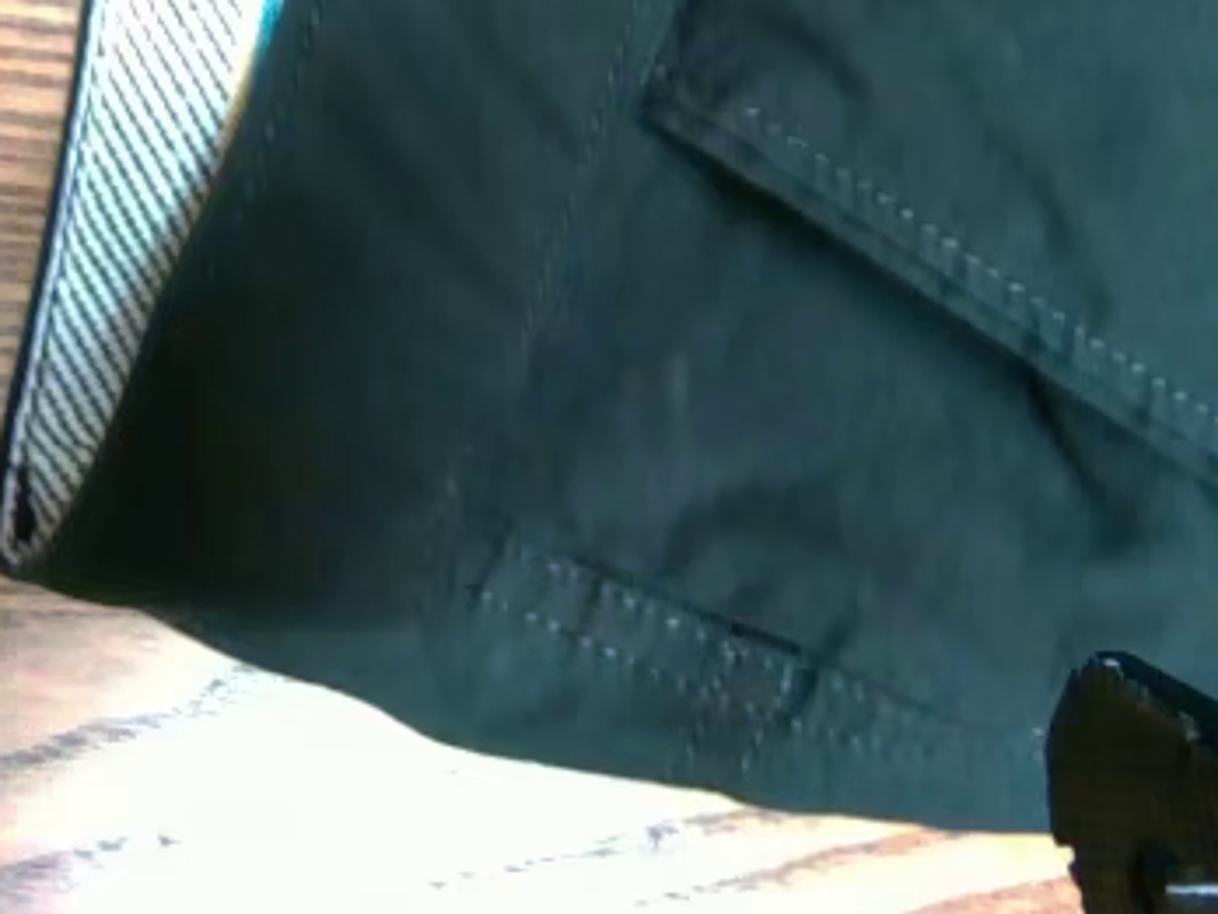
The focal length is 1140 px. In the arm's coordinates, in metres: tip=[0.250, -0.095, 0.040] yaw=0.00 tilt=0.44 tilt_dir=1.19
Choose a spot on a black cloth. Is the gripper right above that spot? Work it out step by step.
Black cloth: pixel (820, 99)
Where the gripper would land: (454, 548)
Error right in the picture ≈ 0.043 m
Error up in the picture ≈ 0.055 m
Picture right, in the arm's axes = (cos(yaw), sin(yaw)) = (cos(0.00), sin(0.00)) = (1.000, 0.000)
Picture up, in the arm's axes = (-sin(yaw), cos(yaw)) = (0.000, 1.000)
Move = error right × picture right + error up × picture up = 0.043 × (1.000, 0.000) + 0.055 × (0.000, 1.000) = (0.043, 0.055) m
New position = tip + move = (0.250, -0.095) + (0.043, 0.055) = (0.293, -0.040) m
Distance to move = √(0.043² + 0.055²) = 0.070 m
Lined up (within 0.02 m)? 0.070 ≥ 0.02, so no
